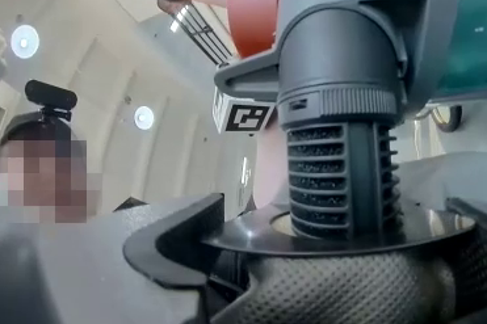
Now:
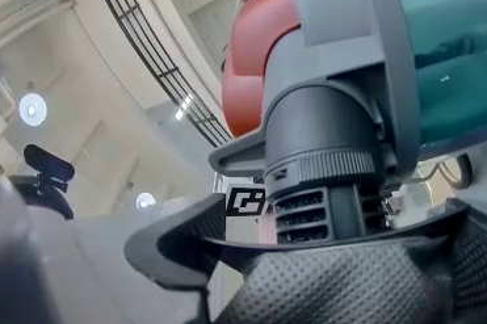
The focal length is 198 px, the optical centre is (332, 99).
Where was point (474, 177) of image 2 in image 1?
[462, 124]
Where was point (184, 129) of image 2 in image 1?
[180, 40]
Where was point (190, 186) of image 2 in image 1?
[188, 100]
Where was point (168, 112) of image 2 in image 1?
[163, 23]
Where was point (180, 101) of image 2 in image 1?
[175, 12]
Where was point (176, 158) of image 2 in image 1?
[173, 70]
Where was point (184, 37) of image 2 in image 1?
out of view
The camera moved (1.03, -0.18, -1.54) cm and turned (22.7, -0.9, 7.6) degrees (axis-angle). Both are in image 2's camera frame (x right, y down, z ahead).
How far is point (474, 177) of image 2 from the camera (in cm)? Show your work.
In image 1: (462, 124)
Lens distortion: too large to triangulate
Depth by eye ≈ 54.4 cm
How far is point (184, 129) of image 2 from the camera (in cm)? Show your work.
In image 1: (180, 40)
Lens distortion: too large to triangulate
Depth by eye ≈ 488.0 cm
